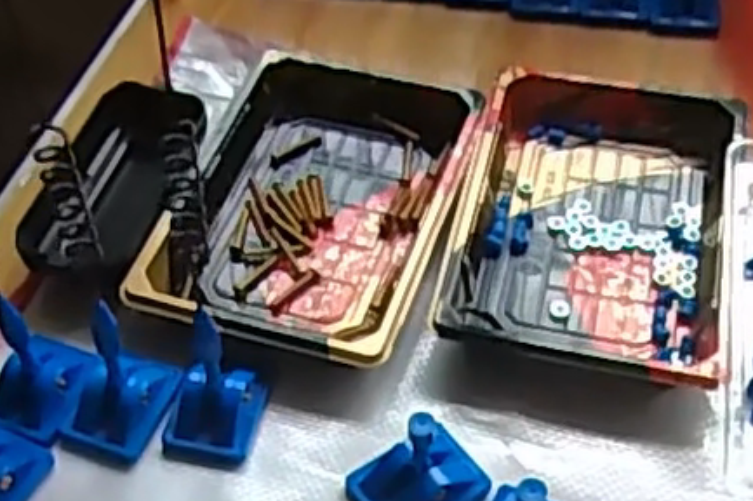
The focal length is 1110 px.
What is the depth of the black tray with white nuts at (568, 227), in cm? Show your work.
Opposite edges: (454, 209), (724, 251)
Physical size ≈ 11.4 cm
Size in the image = √((724 − 454)² + (251 − 209)²) = 273 px
Depth = focal length × physical size / size in the image = 1110 × 11.4 / 273 = 46.4 cm
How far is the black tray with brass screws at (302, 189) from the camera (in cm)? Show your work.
Opposite edges: (338, 64), (260, 343)
Physical size ≈ 12.6 cm
Size in the image = √((338 − 260)² + (343 − 64)²) = 290 px
Depth = focal length × physical size / size in the image = 1110 × 12.6 / 290 = 48.2 cm
